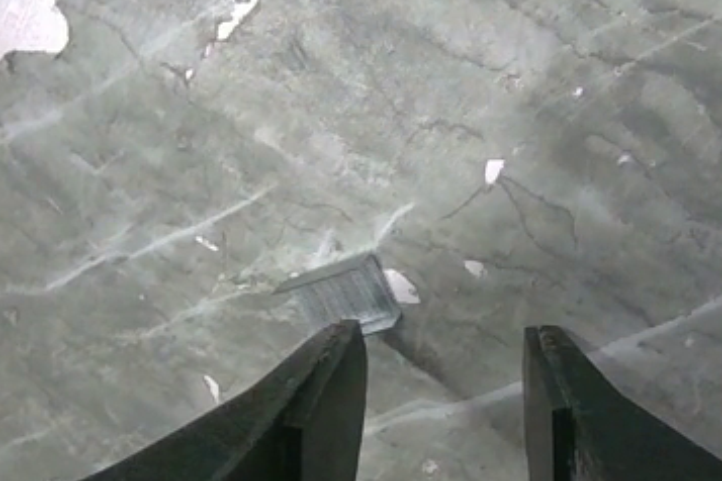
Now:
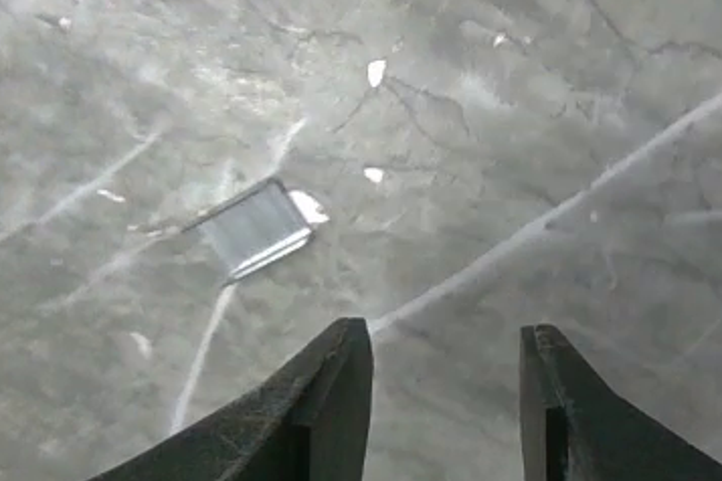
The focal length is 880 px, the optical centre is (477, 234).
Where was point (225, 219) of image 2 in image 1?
[316, 284]
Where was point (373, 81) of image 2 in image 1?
[488, 178]
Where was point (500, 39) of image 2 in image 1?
[625, 158]
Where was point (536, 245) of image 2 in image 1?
[625, 360]
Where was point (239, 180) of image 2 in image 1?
[337, 250]
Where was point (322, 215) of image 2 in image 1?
[414, 296]
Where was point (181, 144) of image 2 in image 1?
[284, 207]
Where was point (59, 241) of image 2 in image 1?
[148, 277]
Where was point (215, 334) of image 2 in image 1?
hidden
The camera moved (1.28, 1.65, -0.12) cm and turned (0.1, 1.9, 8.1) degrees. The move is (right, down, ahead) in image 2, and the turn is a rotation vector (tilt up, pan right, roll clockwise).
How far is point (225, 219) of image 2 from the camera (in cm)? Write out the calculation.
Match in image 1: (316, 284)
Lens distortion: small
Without the rotation = (316, 284) rotated by (-0.1, -1.9, -8.1) degrees = (295, 310)
Parallax in y = 310 - 219 = 91 px
Pixels from centre = 310 - 234 = 76 px
Depth = (focal length * move down - pixels from centre * move ahead) / parallax = (880 * 1.65 - 76 * (-0.12)) / 91 = (1452 - (-9.12)) / 91 = 1461.12 / 91 = 16.1 cm
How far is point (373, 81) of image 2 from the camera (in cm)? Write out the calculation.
Match in image 1: (488, 178)
Lens distortion: small
Without the rotation = (488, 178) rotated by (-0.1, -1.9, -8.1) degrees = (451, 181)
Parallax in y = 181 - 81 = 100 px
Pixels from centre = 181 - 234 = -53 px
Depth = (focal length * move down - pixels from centre * move ahead) / parallax = (880 * 1.65 - (-53) * (-0.12)) / 100 = (1452 - 6.36) / 100 = 1445.64 / 100 = 14.5 cm
